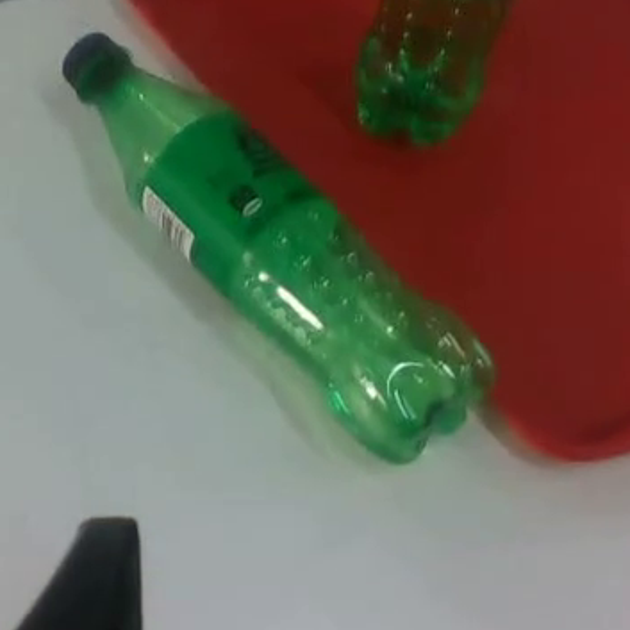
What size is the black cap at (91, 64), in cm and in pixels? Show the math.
Actual size: about 2.7 cm
Endpoints: (72, 84), (113, 43)
Apparent size = sqrt((113 - 72)^2 + (84 - 43)^2) = 58 px
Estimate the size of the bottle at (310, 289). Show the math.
Actual size: about 24.1 cm
Endpoints: (64, 59), (458, 427)
Apparent size = sqrt((458 - 64)^2 + (427 - 59)^2) = 539 px
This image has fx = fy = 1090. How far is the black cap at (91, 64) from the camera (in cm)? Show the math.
Depth = focal length * actual size / apparent size = 1090 * 2.7 / 58 = 50.7 cm
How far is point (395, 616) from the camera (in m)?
0.400
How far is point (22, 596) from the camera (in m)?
0.398
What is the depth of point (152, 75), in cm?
50.1
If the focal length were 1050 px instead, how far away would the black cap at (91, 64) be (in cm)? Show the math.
Depth = focal length * actual size / apparent size = 1050 * 2.7 / 58 = 48.9 cm
